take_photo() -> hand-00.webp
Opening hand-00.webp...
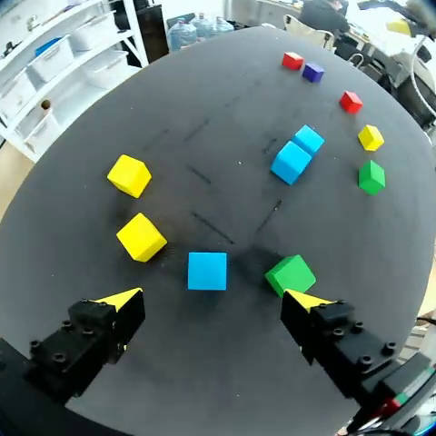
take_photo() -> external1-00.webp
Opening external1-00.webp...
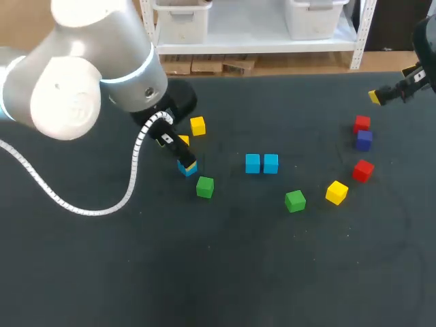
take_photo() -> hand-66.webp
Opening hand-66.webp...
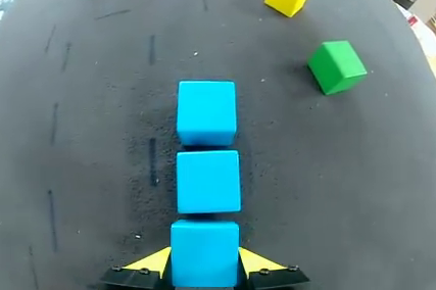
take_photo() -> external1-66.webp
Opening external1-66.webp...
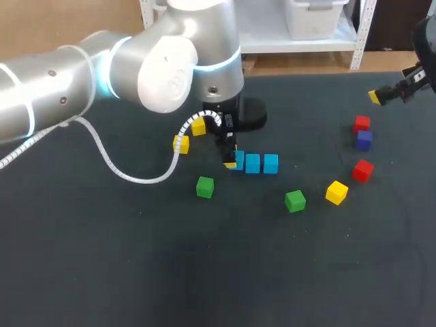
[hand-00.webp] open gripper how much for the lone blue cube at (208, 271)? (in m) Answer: 0.031 meters wide.
